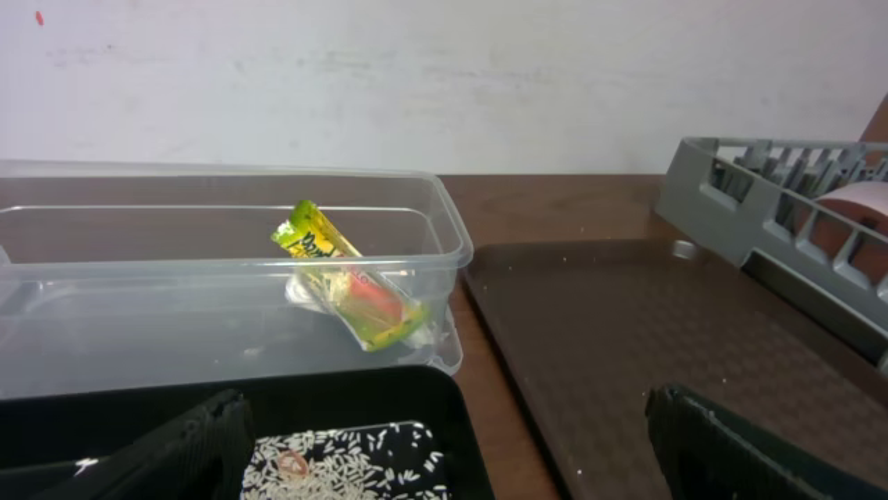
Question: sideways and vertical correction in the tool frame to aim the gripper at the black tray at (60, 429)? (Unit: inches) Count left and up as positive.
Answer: [7.8, -4.3]

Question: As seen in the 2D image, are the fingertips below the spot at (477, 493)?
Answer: no

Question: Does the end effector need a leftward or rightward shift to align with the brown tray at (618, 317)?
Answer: right

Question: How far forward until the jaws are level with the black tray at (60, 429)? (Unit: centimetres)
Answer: 9.3

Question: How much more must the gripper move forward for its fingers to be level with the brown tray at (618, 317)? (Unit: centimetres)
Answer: 26.1

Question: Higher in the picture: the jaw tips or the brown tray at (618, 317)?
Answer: the brown tray at (618, 317)

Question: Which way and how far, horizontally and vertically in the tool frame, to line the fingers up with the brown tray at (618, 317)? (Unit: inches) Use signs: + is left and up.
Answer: [-5.9, -6.1]

